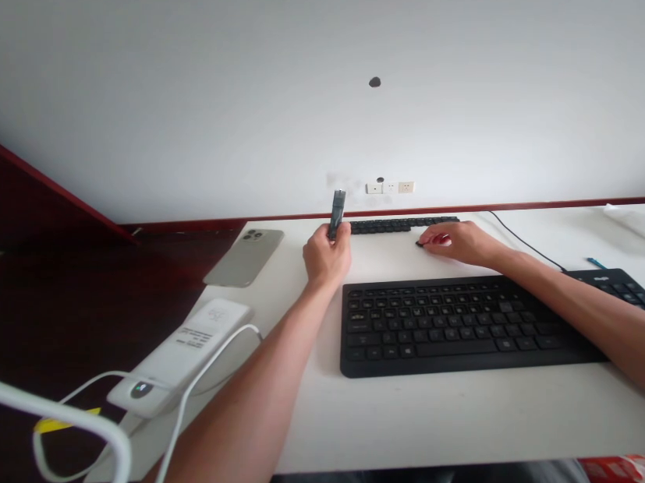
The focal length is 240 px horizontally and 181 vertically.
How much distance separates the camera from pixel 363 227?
1.567 ft

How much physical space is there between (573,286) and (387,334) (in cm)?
23.7

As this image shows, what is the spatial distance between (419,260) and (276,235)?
28.3 centimetres

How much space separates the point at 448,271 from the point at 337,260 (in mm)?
176

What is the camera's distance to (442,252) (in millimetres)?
360

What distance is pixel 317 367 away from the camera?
302 millimetres

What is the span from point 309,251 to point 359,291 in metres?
0.108

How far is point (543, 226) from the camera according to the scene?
1.287 feet

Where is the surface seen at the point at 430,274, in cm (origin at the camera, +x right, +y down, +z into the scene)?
(16.7, 6.8, 35.4)

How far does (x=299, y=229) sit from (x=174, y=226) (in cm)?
163.4

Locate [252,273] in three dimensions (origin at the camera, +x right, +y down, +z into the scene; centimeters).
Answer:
(-11.0, 6.9, 44.5)

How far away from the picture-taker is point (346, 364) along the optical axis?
0.953ft

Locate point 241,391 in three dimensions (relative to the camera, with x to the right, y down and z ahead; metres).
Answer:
(-0.070, 0.182, 0.254)

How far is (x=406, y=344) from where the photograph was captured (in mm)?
281

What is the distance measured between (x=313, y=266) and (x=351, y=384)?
18.8 cm

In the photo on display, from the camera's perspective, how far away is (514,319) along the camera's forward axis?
0.881ft

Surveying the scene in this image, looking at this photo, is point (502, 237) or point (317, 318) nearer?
point (317, 318)

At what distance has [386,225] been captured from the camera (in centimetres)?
47.1

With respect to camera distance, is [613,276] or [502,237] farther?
[502,237]

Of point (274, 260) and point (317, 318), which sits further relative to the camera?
point (274, 260)

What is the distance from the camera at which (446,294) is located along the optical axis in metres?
0.321
